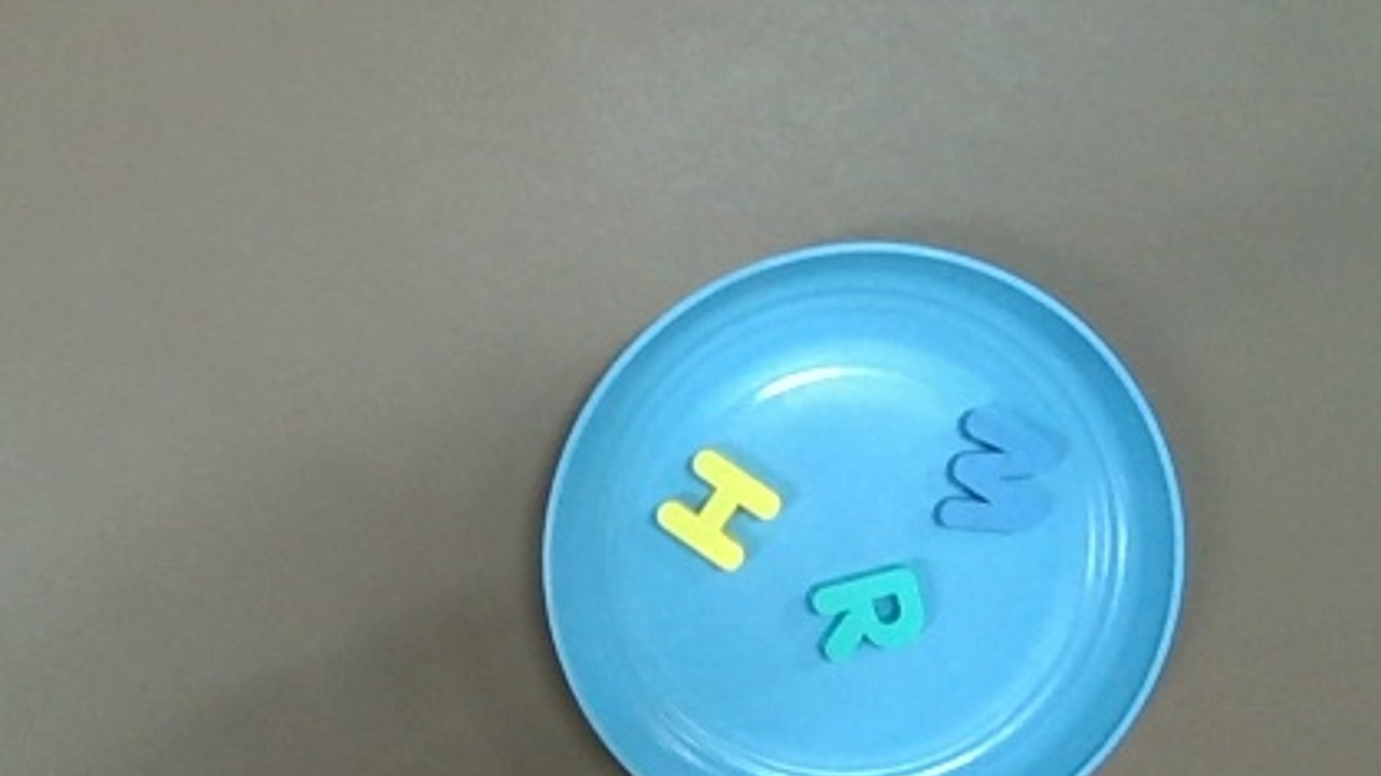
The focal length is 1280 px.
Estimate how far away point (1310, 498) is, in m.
0.412
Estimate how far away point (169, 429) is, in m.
0.425
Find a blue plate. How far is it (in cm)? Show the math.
Pixel: (866, 531)
Endpoints: (544, 554), (1182, 554)
Size in pixels = 1182 - 544 = 638 px
True size ~ 19.7 cm
Depth = focal length * true size / size in pixels = 1280 * 19.7 / 638 = 39.5 cm
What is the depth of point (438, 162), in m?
0.413
